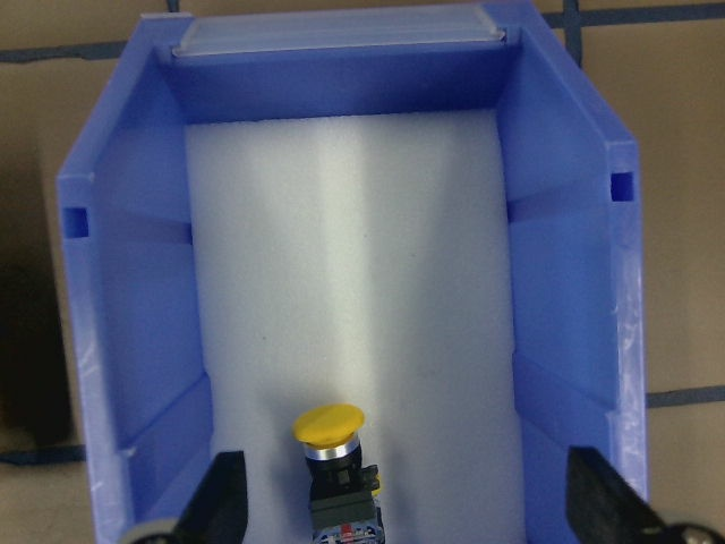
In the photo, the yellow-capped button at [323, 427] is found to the left of the gripper.
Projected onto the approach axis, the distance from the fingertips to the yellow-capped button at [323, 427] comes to 0.11 m.
